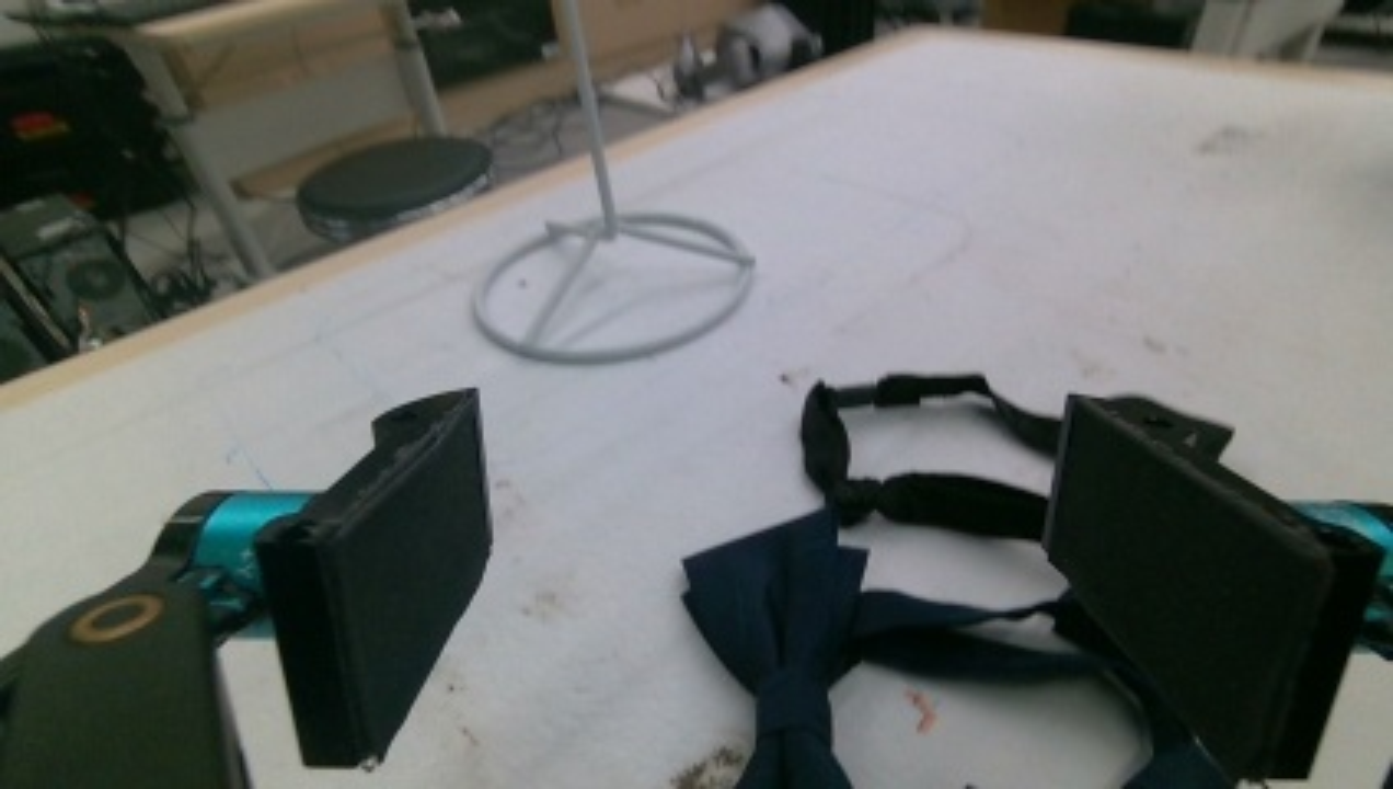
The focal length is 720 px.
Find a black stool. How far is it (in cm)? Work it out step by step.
Position in the image: (402, 179)
Edges: (304, 212), (488, 151)
Apparent size = √((488 - 304)² + (212 - 151)²) = 194 px
True size ≈ 29.4 cm
Distance from the camera = focal length · true size / apparent size = 720 · 29.4 / 194 = 109.1 cm
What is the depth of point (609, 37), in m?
2.806
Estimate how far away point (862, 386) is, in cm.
25.7
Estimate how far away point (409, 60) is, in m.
1.768
